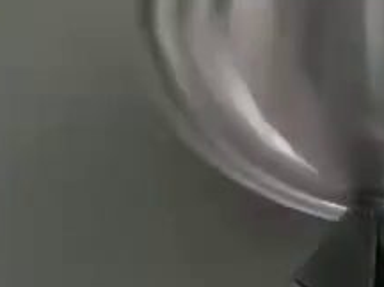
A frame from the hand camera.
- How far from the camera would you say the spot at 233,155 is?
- Looks like 12.9 centimeters.
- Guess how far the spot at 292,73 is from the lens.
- About 12.2 centimeters.
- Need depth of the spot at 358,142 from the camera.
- 12.2 centimeters, roughly.
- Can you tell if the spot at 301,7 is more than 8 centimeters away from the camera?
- Yep
